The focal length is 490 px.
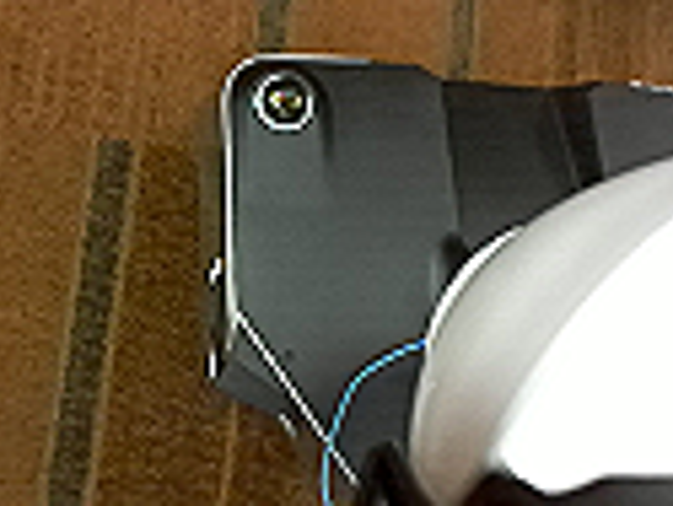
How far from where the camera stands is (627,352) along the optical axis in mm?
111

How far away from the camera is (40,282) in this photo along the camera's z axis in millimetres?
645

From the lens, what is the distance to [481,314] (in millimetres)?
149

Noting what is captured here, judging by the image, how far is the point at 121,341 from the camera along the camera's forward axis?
66.5cm

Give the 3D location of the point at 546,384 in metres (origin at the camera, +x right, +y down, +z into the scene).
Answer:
(0.049, 0.031, 0.114)

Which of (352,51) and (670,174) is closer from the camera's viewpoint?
(670,174)

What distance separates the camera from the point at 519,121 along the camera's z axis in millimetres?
568

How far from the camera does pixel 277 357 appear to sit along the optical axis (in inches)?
16.49

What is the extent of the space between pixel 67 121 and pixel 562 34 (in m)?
0.856

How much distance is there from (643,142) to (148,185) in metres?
0.635

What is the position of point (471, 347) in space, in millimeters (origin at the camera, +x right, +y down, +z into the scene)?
(40, 28, 146)

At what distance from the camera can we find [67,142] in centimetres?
66.2

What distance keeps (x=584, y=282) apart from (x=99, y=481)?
0.717 meters

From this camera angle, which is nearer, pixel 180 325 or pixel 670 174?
pixel 670 174

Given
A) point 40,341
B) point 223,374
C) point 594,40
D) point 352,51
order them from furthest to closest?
1. point 594,40
2. point 352,51
3. point 40,341
4. point 223,374

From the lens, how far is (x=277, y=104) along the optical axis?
46.6 cm

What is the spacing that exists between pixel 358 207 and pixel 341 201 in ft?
0.054

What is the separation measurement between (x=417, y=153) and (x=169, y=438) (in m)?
0.510

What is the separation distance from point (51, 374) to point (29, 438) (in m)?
0.086

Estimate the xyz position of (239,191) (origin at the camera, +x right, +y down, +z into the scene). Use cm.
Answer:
(-8.9, -5.7, 44.7)

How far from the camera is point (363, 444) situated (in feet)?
1.343

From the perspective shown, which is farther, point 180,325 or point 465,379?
point 180,325

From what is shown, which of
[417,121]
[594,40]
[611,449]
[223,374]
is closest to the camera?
[611,449]
